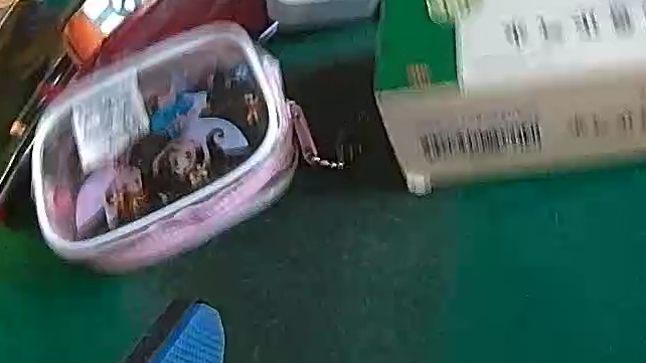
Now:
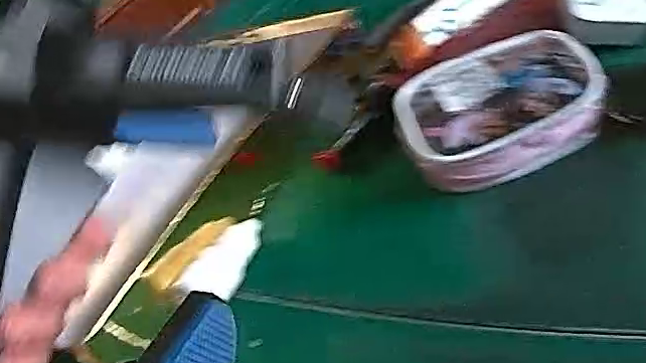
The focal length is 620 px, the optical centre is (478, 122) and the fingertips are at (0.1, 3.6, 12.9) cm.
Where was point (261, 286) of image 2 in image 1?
out of view
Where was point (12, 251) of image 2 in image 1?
out of view
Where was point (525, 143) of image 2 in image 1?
[174, 221]
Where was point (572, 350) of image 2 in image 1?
out of view
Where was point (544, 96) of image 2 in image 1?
[200, 149]
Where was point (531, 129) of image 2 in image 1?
[180, 203]
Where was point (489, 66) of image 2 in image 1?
[141, 91]
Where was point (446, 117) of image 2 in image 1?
[81, 175]
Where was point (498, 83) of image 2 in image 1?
[146, 124]
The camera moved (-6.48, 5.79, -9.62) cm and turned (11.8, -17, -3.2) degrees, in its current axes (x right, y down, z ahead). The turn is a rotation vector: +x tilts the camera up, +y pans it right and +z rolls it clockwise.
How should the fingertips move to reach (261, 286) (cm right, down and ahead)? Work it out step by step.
Same point in image 1: out of view, so can't triangulate
Estimated depth ≈ 30.2 cm
Right of the camera ≈ -11.3 cm
Down from the camera ≈ 8.6 cm
From the fingertips = (right, down, depth) - fingertips = (-11.3, 8.6, 30.2) - (0.1, 3.6, 12.9) = (-11.4, 5.0, 17.3) cm
Between the fingers? no
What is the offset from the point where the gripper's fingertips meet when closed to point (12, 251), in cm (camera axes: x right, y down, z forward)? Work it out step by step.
Same point in image 1: out of view, so can't triangulate
Estimated depth ≈ 14.5 cm
Right of the camera ≈ -14.1 cm
Down from the camera ≈ 3.9 cm
From the fingertips = (right, down, depth) - fingertips = (-14.1, 3.9, 14.5) - (0.1, 3.6, 12.9) = (-14.2, 0.3, 1.6) cm
Between the fingers? no
